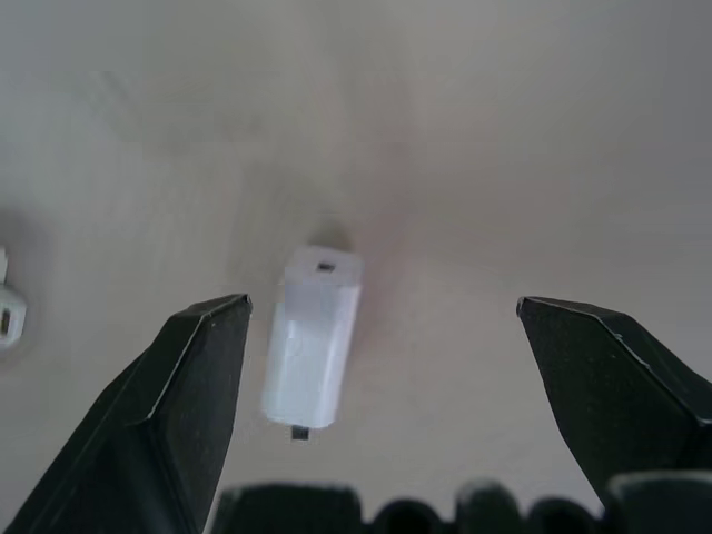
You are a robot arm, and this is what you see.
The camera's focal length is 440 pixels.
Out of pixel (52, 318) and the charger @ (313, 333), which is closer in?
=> the charger @ (313, 333)
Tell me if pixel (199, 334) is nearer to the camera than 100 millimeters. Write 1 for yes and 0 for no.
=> 1
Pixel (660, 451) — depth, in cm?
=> 6.3 centimeters
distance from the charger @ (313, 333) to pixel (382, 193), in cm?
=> 5.0 centimeters
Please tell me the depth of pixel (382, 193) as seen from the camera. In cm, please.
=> 14.3 centimeters
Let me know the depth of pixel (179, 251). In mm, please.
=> 147 millimeters
